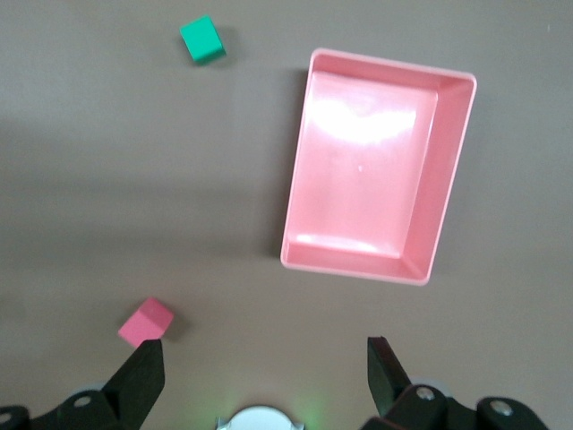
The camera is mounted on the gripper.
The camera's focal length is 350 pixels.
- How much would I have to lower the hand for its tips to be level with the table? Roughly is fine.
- 47 centimeters
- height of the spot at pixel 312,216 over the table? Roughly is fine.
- 0 centimeters
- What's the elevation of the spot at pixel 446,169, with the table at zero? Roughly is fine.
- 7 centimeters
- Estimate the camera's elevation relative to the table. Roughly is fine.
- 61 centimeters
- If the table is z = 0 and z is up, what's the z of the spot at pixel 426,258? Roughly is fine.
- 8 centimeters
